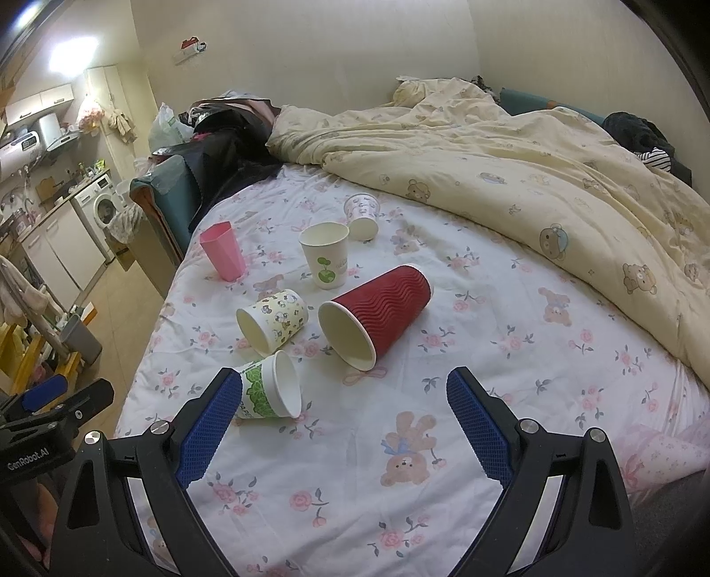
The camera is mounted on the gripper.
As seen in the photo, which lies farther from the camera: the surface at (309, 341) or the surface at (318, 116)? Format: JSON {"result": "surface at (318, 116)"}
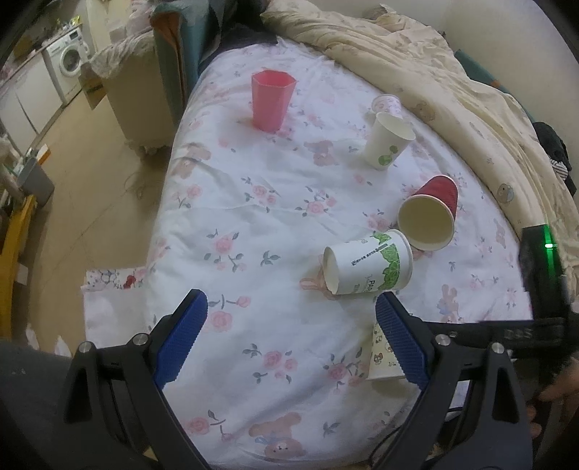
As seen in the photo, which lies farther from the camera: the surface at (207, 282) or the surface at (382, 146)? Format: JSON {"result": "surface at (382, 146)"}
